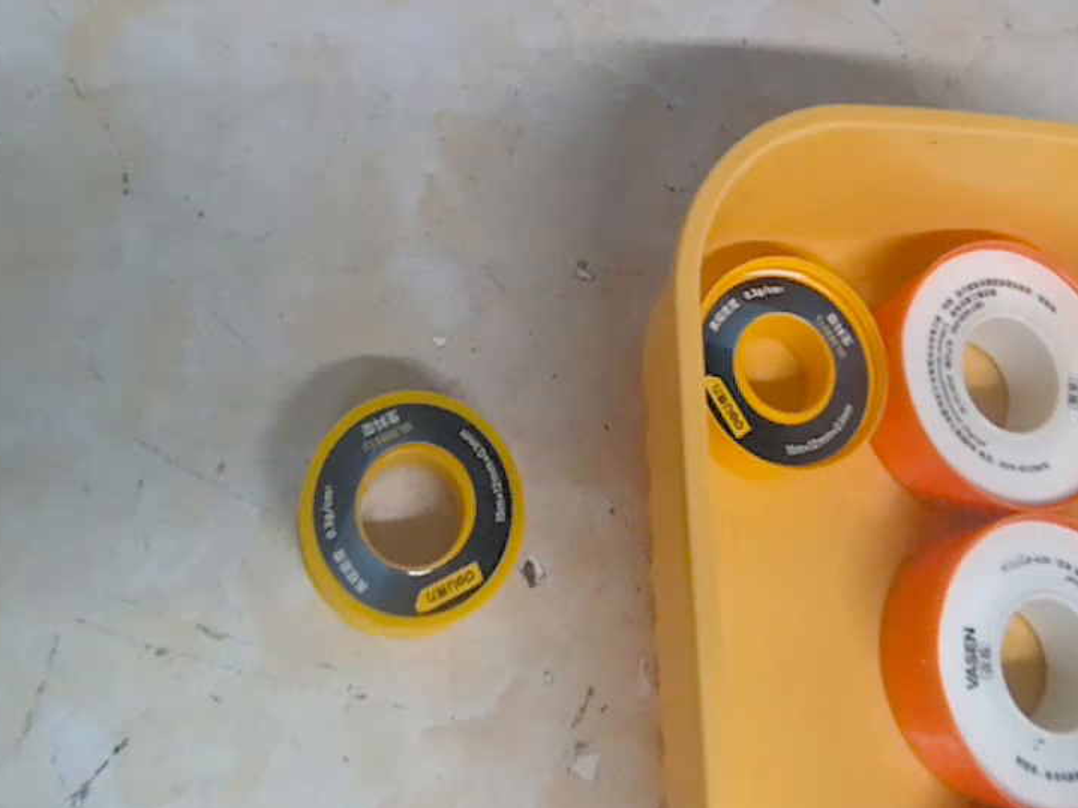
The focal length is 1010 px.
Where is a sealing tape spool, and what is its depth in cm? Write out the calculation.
Position in the image: (1066, 765)
Endpoints: (985, 802), (1074, 530)
Apparent size = √((1074 - 985)² + (802 - 530)²) = 286 px
Real size ≈ 6.8 cm
Depth = focal length · real size / apparent size = 1010 · 6.8 / 286 = 24.0 cm
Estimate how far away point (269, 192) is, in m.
0.275
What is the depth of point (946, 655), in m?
0.245
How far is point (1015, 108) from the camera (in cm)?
33.6
